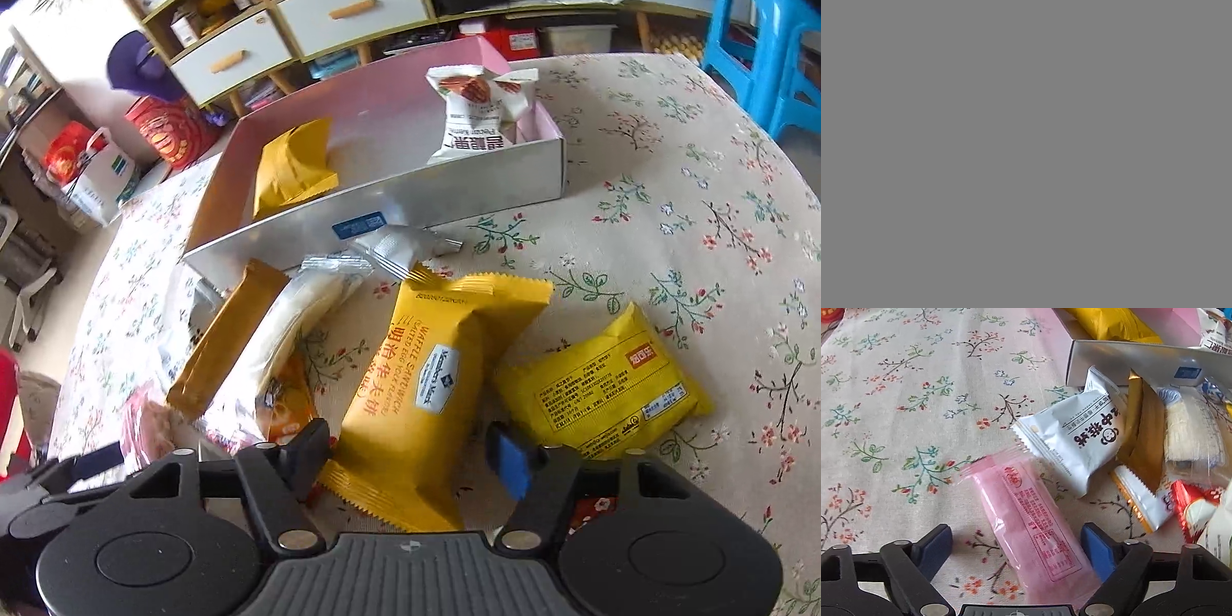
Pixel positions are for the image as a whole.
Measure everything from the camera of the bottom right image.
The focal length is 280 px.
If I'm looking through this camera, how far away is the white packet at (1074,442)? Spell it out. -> Seven inches.
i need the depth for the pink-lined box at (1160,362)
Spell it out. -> Eight inches.
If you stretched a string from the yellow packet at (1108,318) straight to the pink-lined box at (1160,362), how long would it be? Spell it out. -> Three inches.
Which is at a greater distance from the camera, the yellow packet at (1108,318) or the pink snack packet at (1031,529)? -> The yellow packet.
